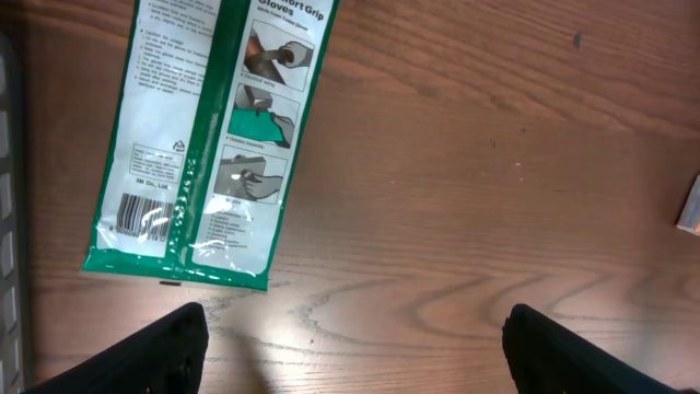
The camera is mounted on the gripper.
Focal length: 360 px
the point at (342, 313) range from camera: 14 inches.
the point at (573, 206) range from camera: 16 inches.
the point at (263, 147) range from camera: 11 inches.
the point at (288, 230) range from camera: 13 inches.
